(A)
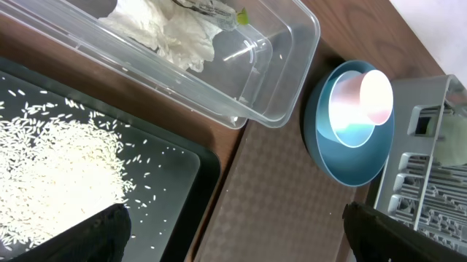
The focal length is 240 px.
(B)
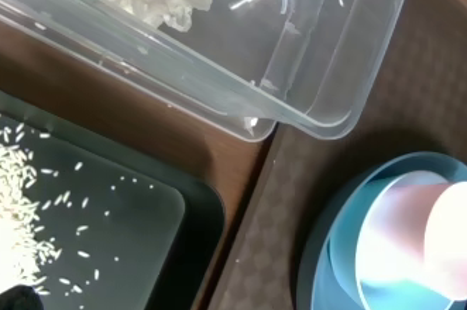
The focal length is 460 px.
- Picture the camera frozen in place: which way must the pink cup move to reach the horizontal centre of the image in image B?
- left
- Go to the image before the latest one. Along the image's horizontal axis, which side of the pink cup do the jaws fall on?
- left
